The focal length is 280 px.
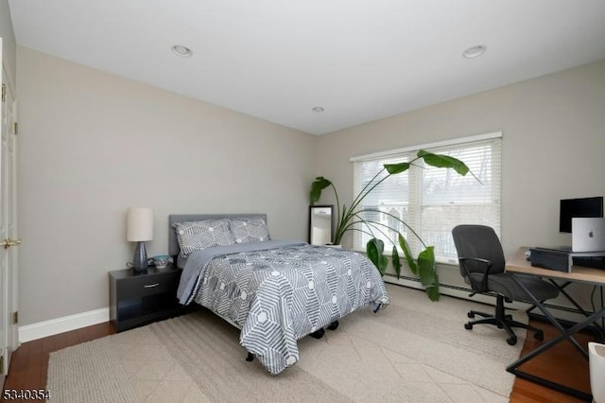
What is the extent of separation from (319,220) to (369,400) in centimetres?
338

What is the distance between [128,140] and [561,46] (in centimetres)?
422

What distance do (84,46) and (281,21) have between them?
179 cm

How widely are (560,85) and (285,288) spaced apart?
338 centimetres

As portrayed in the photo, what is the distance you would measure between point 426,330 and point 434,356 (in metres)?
0.47

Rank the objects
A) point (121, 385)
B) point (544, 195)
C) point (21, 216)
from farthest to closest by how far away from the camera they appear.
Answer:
point (544, 195), point (21, 216), point (121, 385)

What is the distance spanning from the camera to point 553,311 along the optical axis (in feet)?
9.18

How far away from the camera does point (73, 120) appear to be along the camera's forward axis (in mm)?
2672

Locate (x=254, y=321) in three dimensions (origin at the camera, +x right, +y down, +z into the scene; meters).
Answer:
(-0.33, 0.82, 1.90)

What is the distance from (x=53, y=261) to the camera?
2543 mm

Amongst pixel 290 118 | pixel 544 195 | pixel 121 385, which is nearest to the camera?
pixel 121 385

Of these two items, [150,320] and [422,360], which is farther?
[150,320]

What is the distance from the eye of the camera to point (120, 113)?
2.96 meters

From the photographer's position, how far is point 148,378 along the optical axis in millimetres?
1849

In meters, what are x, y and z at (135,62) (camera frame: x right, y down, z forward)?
(-1.62, -1.35, 2.70)

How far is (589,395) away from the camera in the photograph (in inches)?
65.1

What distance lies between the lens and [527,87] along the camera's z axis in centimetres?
301

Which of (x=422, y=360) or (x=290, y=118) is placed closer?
(x=422, y=360)

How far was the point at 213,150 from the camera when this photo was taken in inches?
147

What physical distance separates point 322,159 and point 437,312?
10.2 feet

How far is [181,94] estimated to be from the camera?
342 centimetres

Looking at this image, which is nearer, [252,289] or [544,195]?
[252,289]

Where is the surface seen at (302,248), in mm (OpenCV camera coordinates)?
(6, 556, 3287)
